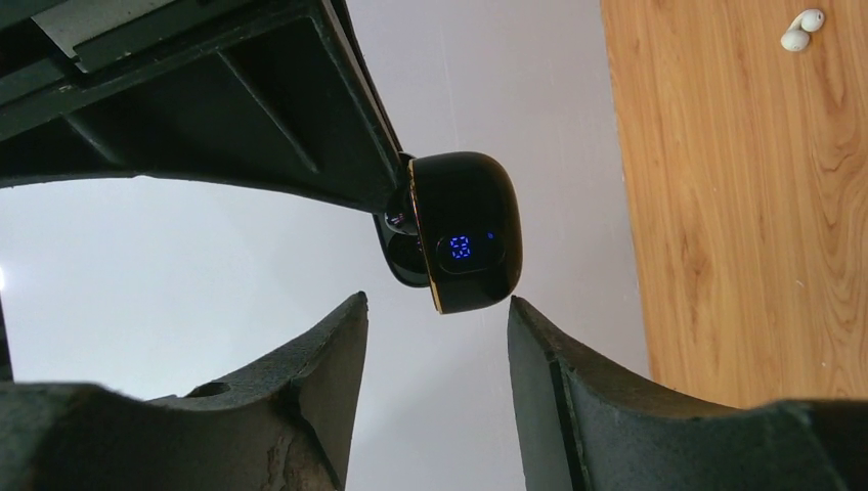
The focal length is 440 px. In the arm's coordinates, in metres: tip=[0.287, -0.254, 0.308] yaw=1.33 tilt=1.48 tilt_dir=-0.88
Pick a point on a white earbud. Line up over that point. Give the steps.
White earbud: at (790, 38)
Spot straight below the gripper: (444, 300)
Gap right in the image ~ -0.089 m (measured parallel to the ground, though from here the point appears right of the landing spot)
Gap up in the image ~ -0.202 m (measured parallel to the ground, though from here the point appears above the landing spot)
Image right, in the arm's axes = (cos(yaw), sin(yaw)) = (cos(1.33), sin(1.33)) = (0.238, 0.971)
Image up, in the arm's axes = (-sin(yaw), cos(yaw)) = (-0.971, 0.238)
Move = gap right * image right + gap up * image up = -0.089 * (0.238, 0.971) + (-0.202) * (-0.971, 0.238) = (0.175, -0.134) m
Goal = tip + move = (0.287, -0.254) + (0.175, -0.134) = (0.462, -0.388) m
Length of the move = sqrt(0.175**2 + (-0.134)**2) = 0.220 m
Lined up already (within 0.02 m)? 0.220 >= 0.02, so no
